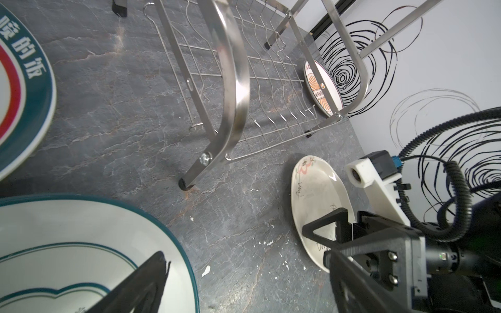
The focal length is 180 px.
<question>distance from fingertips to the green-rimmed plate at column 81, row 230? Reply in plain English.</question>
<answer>Distance from the fingertips to the green-rimmed plate at column 81, row 230: 133mm.</answer>
